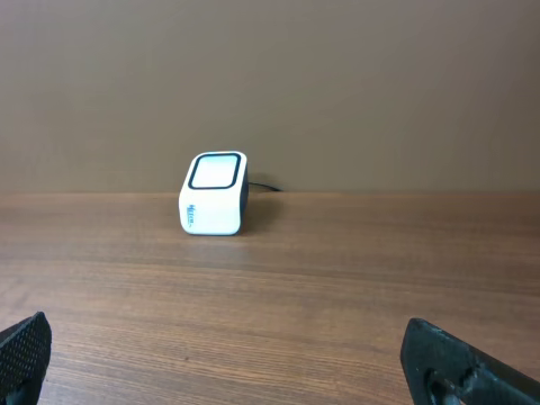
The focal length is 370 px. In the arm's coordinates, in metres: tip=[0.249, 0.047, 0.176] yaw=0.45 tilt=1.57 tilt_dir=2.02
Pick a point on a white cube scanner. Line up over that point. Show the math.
White cube scanner: pixel (215, 189)
Spot straight below the gripper: below the picture
Gap right in the picture ≈ -0.034 m
Gap up in the picture ≈ 0.404 m
Picture right, in the arm's axes = (cos(yaw), sin(yaw)) = (cos(0.45), sin(0.45)) = (0.900, 0.435)
Picture up, in the arm's axes = (-sin(yaw), cos(yaw)) = (-0.435, 0.900)
Move = gap right × picture right + gap up × picture up = -0.034 × (0.900, 0.435) + 0.404 × (-0.435, 0.900) = (-0.206, 0.349) m
Target = tip + move = (0.249, 0.047) + (-0.206, 0.349) = (0.043, 0.396) m
Length of the move = √((-0.206)² + 0.349²) = 0.405 m
Already lined up (within 0.02 m)? 0.405 ≥ 0.02, so no
